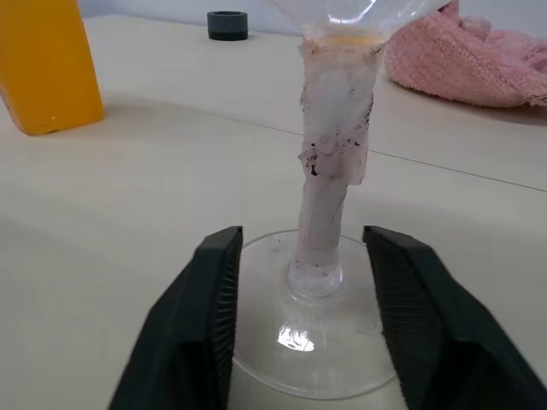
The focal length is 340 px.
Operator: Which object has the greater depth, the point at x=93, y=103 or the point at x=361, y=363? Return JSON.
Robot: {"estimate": "point at x=93, y=103"}
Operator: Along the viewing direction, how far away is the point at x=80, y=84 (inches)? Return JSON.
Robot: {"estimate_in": 8.6}
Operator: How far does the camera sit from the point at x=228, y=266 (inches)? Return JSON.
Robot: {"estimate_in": 3.2}
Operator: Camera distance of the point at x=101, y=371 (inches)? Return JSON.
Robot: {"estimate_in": 3.2}
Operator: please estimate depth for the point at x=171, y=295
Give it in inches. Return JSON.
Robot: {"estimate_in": 2.8}
